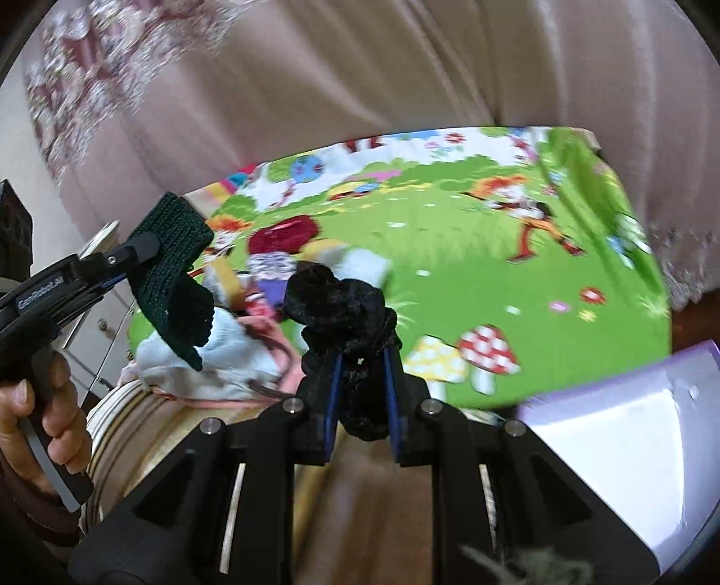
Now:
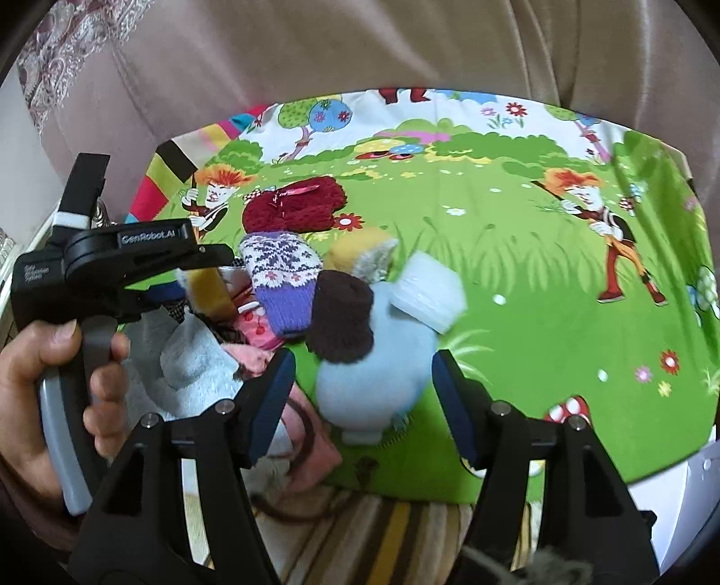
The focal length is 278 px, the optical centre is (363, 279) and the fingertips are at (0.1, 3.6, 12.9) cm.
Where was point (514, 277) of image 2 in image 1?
[437, 259]
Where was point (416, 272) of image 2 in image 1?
[353, 256]
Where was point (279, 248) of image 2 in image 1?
[272, 259]
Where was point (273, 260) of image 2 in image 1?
[269, 265]
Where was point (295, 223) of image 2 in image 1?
[284, 247]
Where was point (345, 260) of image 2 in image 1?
[311, 256]
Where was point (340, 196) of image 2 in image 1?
[316, 227]
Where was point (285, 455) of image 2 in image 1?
[274, 374]
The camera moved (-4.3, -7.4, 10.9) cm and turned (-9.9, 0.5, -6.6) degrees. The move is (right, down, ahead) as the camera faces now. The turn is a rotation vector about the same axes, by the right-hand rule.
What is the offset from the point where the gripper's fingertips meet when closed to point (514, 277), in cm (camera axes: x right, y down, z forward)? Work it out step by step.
Match in image 1: (437, 259)
Lens distortion: too large to triangulate
Estimated depth ≈ 23.2 cm
Right of the camera ≈ 14.0 cm
Down from the camera ≈ -0.2 cm
From the fingertips = (right, down, depth) − fingertips = (14.0, -0.2, 23.2) − (0.1, 3.6, 12.9) = (13.9, -3.8, 10.3) cm
Would closing now pinch that exact spot? no
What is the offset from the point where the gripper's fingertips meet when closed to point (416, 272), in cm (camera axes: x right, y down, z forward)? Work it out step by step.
Match in image 1: (353, 256)
Lens distortion: small
Without the rotation = (353, 256) rotated by (9.9, -0.5, 6.6) degrees = (356, 205)
Parallax in y = 205 − 272 = -67 px
Pixels from centre = 205 − 279 = -74 px
Depth = (focal length × move down − pixels from centre × move ahead) / parallax = (278 × (-7.4) − (-74) × 10.9) / (-67) = (-2057.2 − (-806.6)) / (-67) = -1250.6 / (-67) = 18.7 cm
Right of the camera = (x − centre x) × depth / focal length = (416 − 363) × 18.7 / 278 = 3.6 cm
Down from the camera = (y − centre y) × depth / focal length = (272 − 279) × 18.7 / 278 = -0.5 cm
From the fingertips = (right, down, depth) − fingertips = (3.6, -0.5, 18.7) − (0.1, 3.6, 12.9) = (3.5, -4.1, 5.8) cm
Would closing now pinch that exact spot? no
